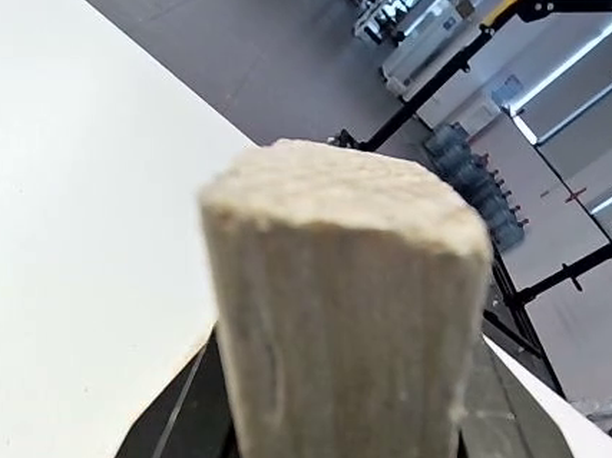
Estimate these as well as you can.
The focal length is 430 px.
Input: Which has the lower depth value, pixel <545, 430> or pixel <214, 128>? Tell me briefly.
Output: Pretty sure it's pixel <545, 430>.
Input: What's the depth to pixel <113, 334>? Round it. Tell me briefly.
Output: Pixel <113, 334> sits about 25 cm away.
Input: Next, the distance between pixel <17, 369> and pixel <545, 430>. Round it. Tell me briefly.
Output: Close to 23 cm.
Input: I'd like the distance from the camera to pixel <63, 428>. Round it. Tell me briefly.
Output: Depth: 21 cm.
Input: Give me the difference in range between pixel <66, 418> and pixel <211, 398>, the first being farther. Round it. Tell me briefly.
Output: 15 cm behind.
Input: Next, the distance between pixel <113, 334> and pixel <214, 128>. Round it. Tell me briefly.
Output: Just about 27 cm.
Input: Could you estimate how far pixel <17, 369> is from the camera? Round it. Tell me briefly.
Output: It's about 21 cm away.
